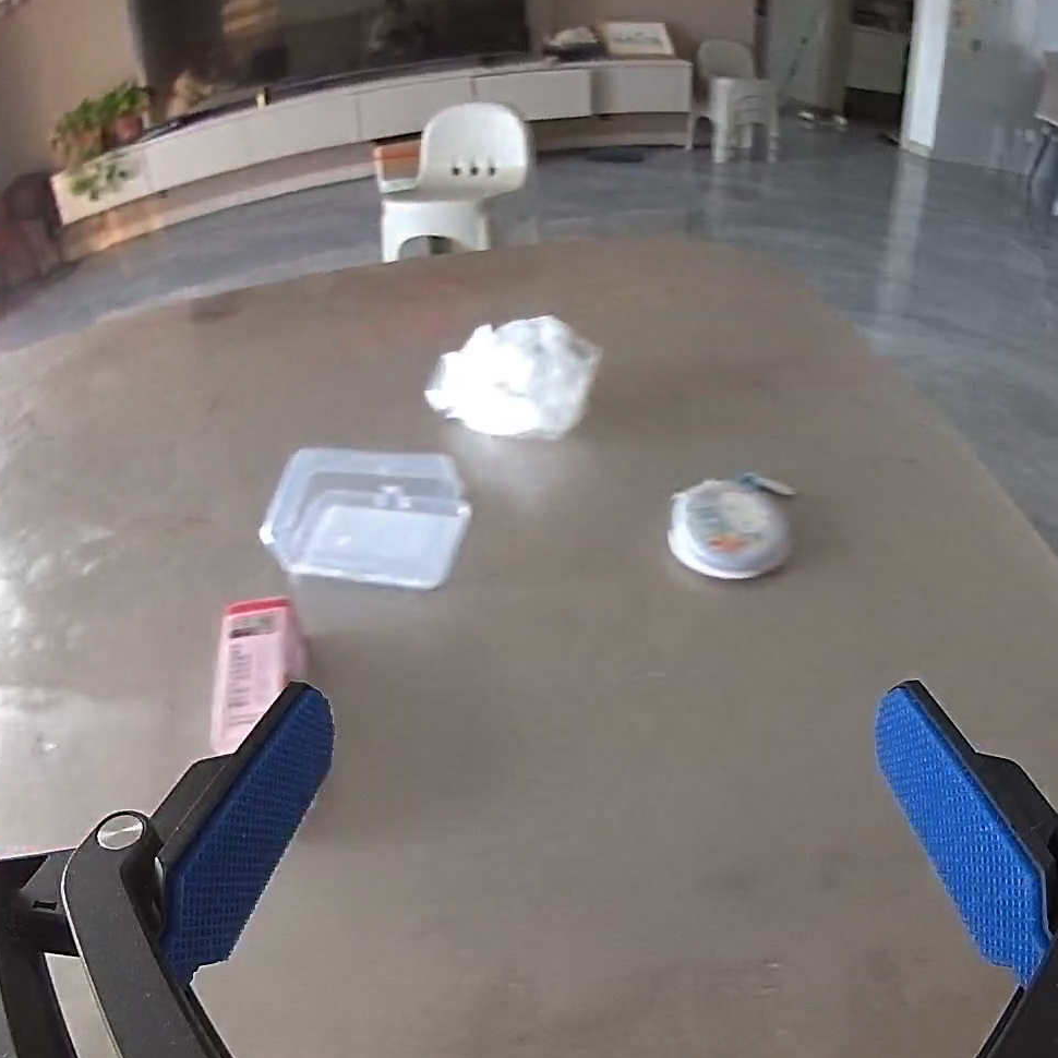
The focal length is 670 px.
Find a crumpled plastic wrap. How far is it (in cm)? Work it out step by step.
Position in the image: (515, 379)
Edge pixels: (444, 354), (588, 396)
Span in pixels = √((588 − 444)² + (396 − 354)²) = 150 px
Physical span ≈ 8.4 cm
Distance = focal length × physical span ÷ span in pixels = 670 × 8.4 ÷ 150 = 37.5 cm
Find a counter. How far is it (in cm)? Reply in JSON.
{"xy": [597, 872], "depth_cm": 19.6}
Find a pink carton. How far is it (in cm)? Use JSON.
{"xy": [255, 670], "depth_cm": 21.9}
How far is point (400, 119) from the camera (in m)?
2.143
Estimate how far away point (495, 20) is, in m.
2.078
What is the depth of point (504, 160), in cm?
136.6
